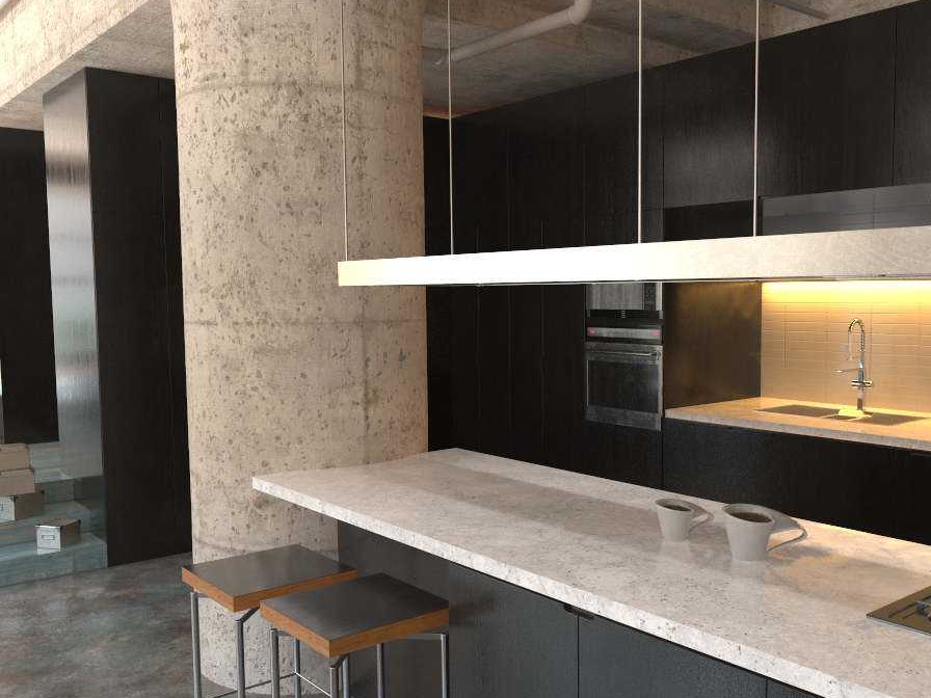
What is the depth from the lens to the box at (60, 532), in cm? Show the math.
Opposite edges: (36, 534), (80, 534)
Actual size parallel to the image plane ≈ 27.0 cm
Size in the image = 80 − 36 = 44 px
Focal length ≈ 920 px
Depth = focal length × actual size / size in the image = 920 × 27.0 / 44 = 564.5 cm
